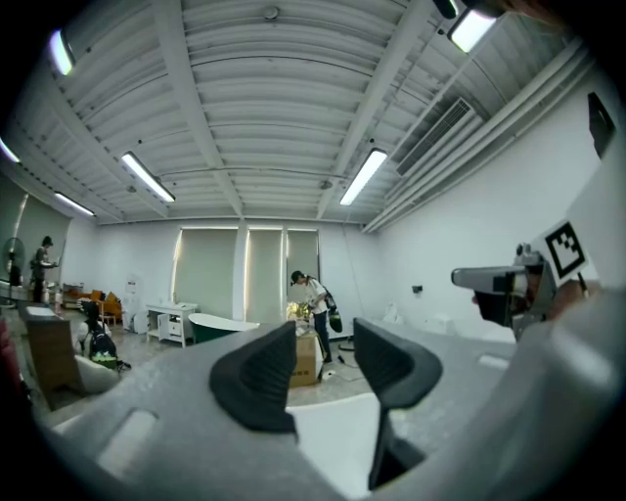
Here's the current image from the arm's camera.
[request] How far is the spot at [264, 182] away from the spot at [367, 280] (feet)? Tell me briefly.
[reply] Roughly 9.8 feet in a straight line.
[request] Check: the spot at [336, 133] nearer than 10 feet to camera? Answer yes or no.
[reply] Yes.
[request] Estimate, in the real 3D scene, the distance from the spot at [194, 253] to the spot at [358, 281]. Answer in feet. Tell me briefly.
[reply] approx 12.6 feet
[request] Find the depth of the spot at [358, 281]. Answer in feet. Tell me briefly.
[reply] The camera is 10.9 feet from the spot at [358, 281].
[request] How far is the spot at [422, 213] away from the spot at [311, 265] (feet)? Tell me briefly.
[reply] 8.2 feet
[request] Looking at this photo, what's the depth of the spot at [367, 280] (feet)? Tell me briefly.
[reply] Its depth is about 11.1 feet.
[request] So how far away from us is the spot at [264, 182] in this picture (feet)? Tell me briefly.
[reply] The spot at [264, 182] sits about 7.5 feet away.
